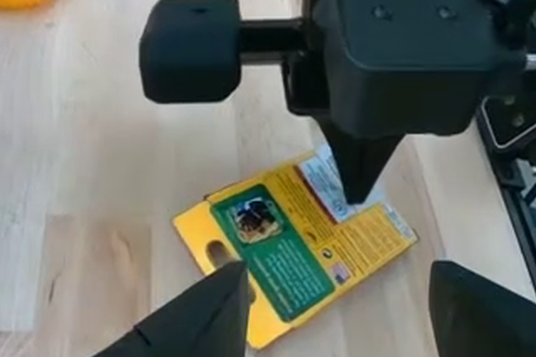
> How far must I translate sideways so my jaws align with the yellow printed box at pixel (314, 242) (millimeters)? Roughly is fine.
Something like 1 millimetre left.
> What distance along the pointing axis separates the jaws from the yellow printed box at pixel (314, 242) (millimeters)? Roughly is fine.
144 millimetres ahead.
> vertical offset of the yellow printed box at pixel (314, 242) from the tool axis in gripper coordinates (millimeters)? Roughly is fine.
Go 61 millimetres down.
